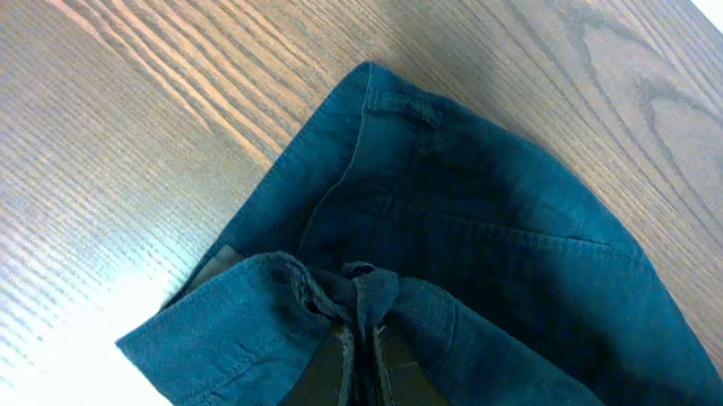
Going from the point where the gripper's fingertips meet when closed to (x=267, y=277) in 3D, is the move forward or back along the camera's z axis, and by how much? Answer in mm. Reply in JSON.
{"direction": "forward", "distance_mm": 105}

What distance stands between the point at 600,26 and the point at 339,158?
242 mm

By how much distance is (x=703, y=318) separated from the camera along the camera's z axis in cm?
29.6

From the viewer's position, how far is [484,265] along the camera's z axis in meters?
0.26

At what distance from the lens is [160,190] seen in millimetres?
220

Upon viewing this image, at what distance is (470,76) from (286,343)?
0.22 metres

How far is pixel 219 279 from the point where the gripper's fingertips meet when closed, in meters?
0.13

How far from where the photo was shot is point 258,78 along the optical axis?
23.6cm

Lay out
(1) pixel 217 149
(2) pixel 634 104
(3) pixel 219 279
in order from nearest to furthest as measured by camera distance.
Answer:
(3) pixel 219 279 < (1) pixel 217 149 < (2) pixel 634 104

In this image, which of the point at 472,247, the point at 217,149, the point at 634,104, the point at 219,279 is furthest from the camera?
the point at 634,104

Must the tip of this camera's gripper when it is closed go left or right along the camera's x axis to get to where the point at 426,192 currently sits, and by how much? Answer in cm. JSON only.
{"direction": "right", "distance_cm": 4.4}

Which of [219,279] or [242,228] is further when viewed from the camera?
[242,228]

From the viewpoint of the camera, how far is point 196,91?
0.748ft

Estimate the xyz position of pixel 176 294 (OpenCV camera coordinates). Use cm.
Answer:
(-11.2, 5.5, 21.8)

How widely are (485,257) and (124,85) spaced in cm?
25.6

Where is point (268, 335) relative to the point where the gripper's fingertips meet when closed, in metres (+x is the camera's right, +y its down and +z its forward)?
(-0.052, 0.039, 0.107)

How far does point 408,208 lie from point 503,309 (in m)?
0.10

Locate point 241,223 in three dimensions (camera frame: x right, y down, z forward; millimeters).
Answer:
(-77, 13, 229)

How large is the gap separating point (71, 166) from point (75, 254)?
2.01 inches

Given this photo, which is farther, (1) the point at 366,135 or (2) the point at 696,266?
(2) the point at 696,266

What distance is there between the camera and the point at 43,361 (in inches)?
7.96

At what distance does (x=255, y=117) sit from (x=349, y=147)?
63 mm

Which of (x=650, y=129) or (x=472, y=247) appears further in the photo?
(x=650, y=129)

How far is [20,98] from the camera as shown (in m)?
0.21

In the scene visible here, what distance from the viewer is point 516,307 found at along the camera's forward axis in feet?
0.84

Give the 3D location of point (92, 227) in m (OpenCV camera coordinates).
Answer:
(-0.159, 0.014, 0.211)

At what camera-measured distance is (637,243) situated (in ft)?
0.93
